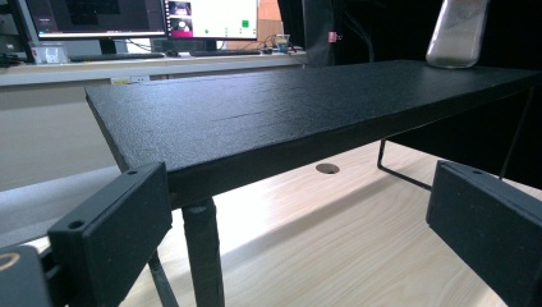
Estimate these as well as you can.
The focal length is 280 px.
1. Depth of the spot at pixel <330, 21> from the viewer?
~48.5in.
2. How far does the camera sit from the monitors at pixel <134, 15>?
~49.5in.
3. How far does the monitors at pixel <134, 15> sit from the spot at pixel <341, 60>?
~39.4in.
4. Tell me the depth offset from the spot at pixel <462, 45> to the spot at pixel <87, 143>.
~33.1in.
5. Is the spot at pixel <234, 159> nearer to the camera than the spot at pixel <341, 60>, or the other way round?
The spot at pixel <234, 159>.
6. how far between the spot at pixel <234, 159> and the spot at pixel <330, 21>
~51.6in.
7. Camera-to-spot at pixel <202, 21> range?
~56.8in.
